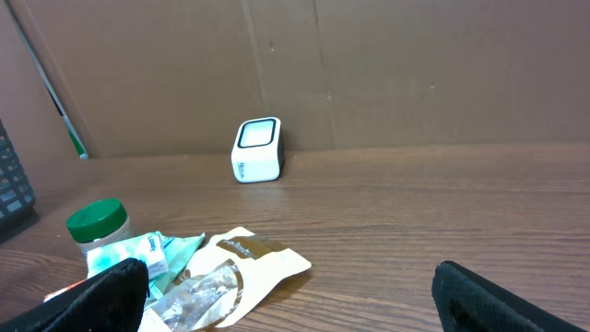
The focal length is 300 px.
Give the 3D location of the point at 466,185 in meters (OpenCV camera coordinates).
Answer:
(0.257, 0.031, 0.440)

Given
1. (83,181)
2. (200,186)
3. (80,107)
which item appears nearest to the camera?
(200,186)

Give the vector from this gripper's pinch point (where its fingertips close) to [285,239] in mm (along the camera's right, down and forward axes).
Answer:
(-9, 66, 309)

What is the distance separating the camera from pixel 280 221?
17.38 inches

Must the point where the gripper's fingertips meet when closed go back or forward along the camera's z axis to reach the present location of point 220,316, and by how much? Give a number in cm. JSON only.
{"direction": "forward", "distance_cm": 20.8}

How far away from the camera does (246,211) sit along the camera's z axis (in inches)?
19.09

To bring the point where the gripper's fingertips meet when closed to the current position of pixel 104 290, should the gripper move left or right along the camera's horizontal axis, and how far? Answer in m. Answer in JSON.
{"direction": "left", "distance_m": 0.047}

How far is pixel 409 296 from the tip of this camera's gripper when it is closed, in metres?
0.246

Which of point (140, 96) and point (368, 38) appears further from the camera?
point (140, 96)

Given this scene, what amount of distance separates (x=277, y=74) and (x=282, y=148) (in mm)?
155

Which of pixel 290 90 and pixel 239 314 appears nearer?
pixel 239 314

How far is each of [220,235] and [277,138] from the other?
0.737ft

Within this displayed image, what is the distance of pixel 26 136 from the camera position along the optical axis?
0.861 metres

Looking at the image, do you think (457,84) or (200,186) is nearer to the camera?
(457,84)

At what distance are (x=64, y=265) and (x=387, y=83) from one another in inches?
24.05

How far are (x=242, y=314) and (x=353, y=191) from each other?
0.256 metres

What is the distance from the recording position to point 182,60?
2.229 feet

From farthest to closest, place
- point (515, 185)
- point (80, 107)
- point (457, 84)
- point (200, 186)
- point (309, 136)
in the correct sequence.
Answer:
point (80, 107) > point (309, 136) > point (200, 186) > point (457, 84) > point (515, 185)

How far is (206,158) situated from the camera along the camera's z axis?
745 millimetres

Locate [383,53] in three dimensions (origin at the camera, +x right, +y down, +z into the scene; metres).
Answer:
(0.166, -0.201, 0.540)

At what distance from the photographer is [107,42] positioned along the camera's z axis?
2.381ft

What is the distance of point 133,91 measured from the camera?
77.0 cm

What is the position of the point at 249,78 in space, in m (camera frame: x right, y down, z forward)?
(-0.093, -0.186, 0.648)

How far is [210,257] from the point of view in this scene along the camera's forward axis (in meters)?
0.360

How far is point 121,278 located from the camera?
8.1 centimetres

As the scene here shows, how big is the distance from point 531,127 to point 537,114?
24 mm

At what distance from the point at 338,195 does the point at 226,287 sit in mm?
230
